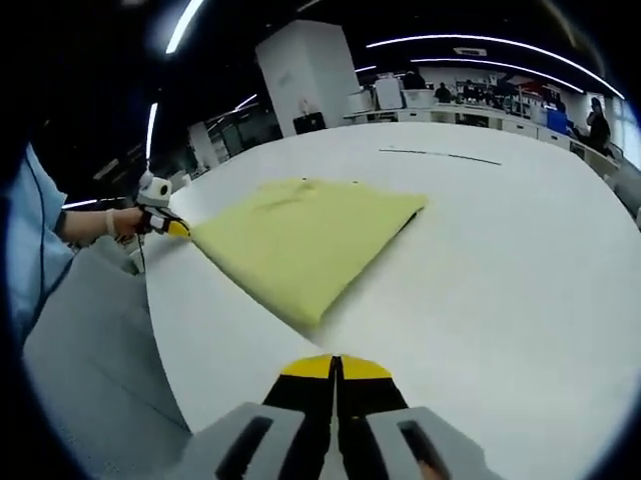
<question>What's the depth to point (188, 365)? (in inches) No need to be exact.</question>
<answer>It's roughly 5in from the lens.</answer>
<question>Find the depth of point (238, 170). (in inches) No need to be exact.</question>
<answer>Point (238, 170) sits about 31in away.</answer>
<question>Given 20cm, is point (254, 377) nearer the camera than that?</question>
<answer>Yes</answer>
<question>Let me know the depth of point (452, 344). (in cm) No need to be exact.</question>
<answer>It's about 10cm away.</answer>
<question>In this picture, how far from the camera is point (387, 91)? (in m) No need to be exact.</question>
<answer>1.79m or so.</answer>
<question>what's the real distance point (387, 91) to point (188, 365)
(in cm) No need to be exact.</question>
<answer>It comes to 267cm.</answer>
